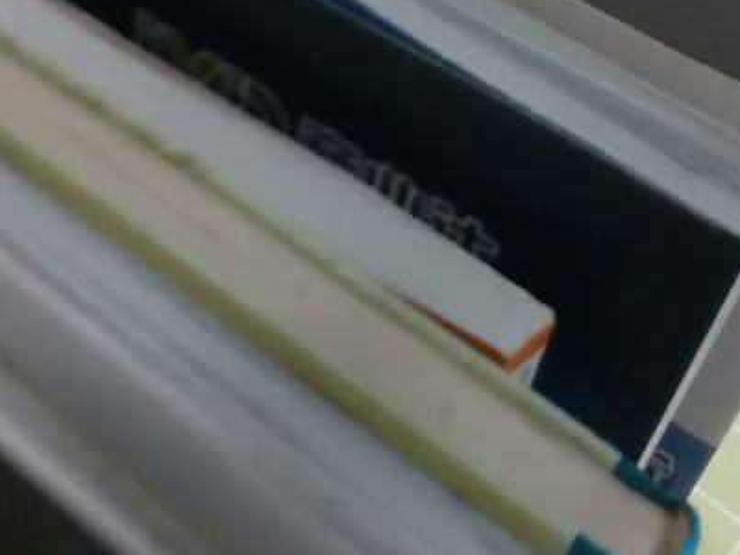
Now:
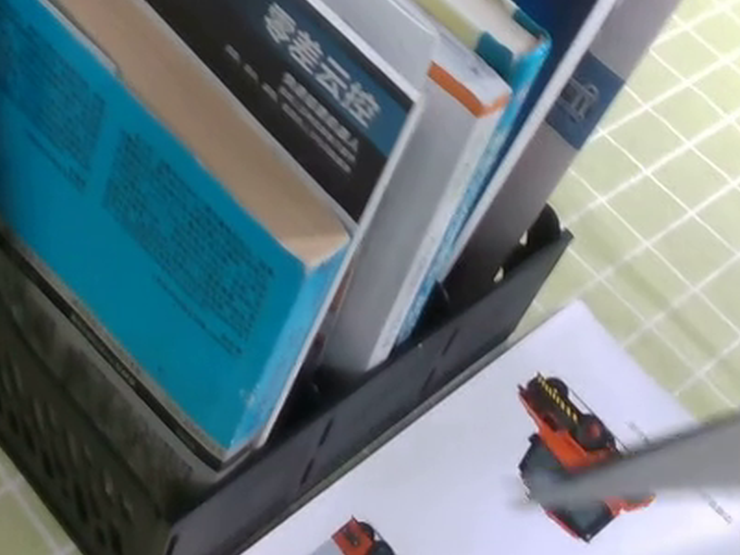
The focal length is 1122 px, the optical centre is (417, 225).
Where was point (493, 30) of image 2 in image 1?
[590, 524]
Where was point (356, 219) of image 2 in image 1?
out of view
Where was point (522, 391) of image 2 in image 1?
out of view
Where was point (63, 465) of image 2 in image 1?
out of view
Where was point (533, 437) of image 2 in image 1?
out of view
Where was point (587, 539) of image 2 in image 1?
out of view
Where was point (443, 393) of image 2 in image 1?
out of view
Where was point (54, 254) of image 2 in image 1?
out of view
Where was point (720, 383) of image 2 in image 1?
out of view
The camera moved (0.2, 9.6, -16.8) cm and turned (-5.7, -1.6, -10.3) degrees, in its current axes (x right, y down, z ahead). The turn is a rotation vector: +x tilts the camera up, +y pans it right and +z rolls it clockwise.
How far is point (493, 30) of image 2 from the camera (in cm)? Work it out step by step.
In image 1: (590, 524)
Lens distortion: small
Corrected for the turn = (590, 524) rotated by (5.7, 1.6, 10.3) degrees = (572, 437)
Parallax in y = 437 − 30 = 407 px
Pixels from centre = 437 − 225 = 212 px
Depth = (focal length × move down − pixels from centre × move ahead) / parallax = (1122 × 9.6 − 212 × (-16.8)) / 407 = (10771.2 − (-3561.6)) / 407 = 14332.8 / 407 = 35.2 cm
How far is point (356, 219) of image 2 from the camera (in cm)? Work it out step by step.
In image 1: out of view, so can't triangulate
Estimated depth ≈ 34.7 cm
